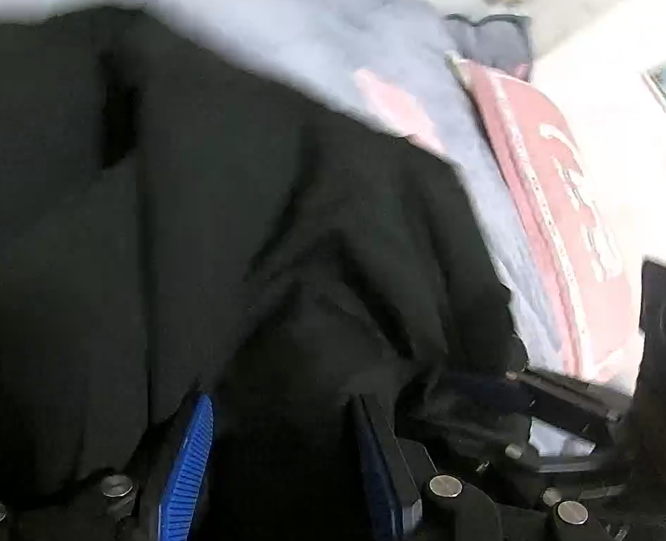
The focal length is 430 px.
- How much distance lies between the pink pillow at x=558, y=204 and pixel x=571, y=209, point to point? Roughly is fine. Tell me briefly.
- The distance separating the pink pillow at x=558, y=204 and pixel x=571, y=209 is roughly 0.03 meters.
